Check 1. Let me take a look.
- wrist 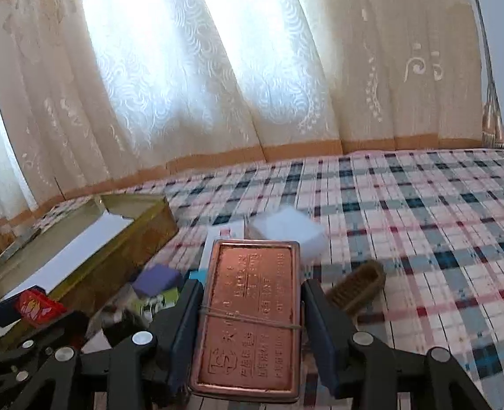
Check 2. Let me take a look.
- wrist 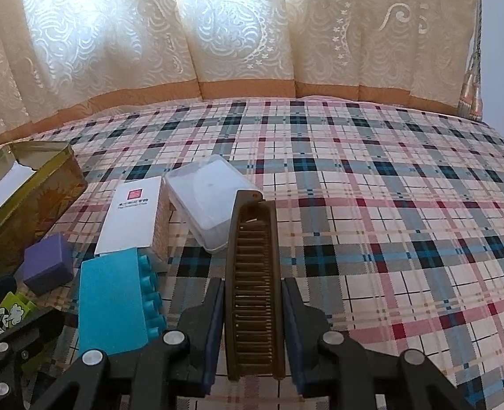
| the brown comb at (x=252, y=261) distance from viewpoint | 12.2 centimetres |
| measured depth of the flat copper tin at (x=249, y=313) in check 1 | 10.2 centimetres |
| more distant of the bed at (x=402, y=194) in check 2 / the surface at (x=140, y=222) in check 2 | the bed at (x=402, y=194) in check 2 |
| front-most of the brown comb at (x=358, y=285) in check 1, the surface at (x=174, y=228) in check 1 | the brown comb at (x=358, y=285) in check 1 |
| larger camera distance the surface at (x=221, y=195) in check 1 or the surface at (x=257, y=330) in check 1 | the surface at (x=221, y=195) in check 1 |
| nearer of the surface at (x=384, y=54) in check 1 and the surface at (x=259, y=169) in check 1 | the surface at (x=384, y=54) in check 1 |
